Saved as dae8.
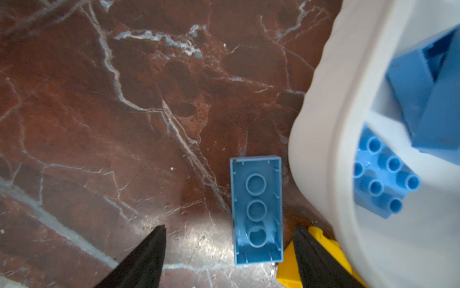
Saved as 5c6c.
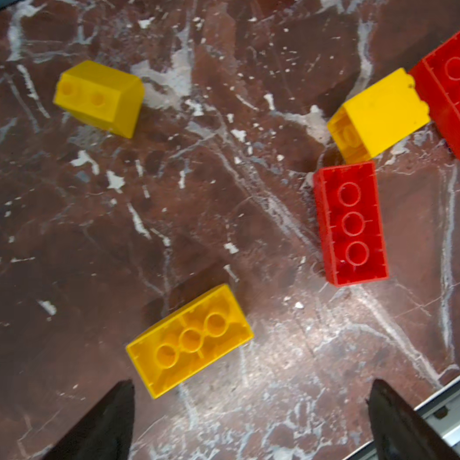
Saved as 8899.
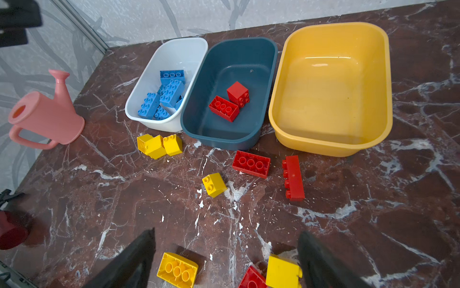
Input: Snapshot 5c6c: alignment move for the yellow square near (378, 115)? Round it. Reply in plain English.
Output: That's 7 centimeters to the right and 7 centimeters up.
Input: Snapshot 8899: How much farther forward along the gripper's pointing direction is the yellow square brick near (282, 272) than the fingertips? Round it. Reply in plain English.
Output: 6 centimeters.
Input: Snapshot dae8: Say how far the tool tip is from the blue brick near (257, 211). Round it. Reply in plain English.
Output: roughly 2 centimeters
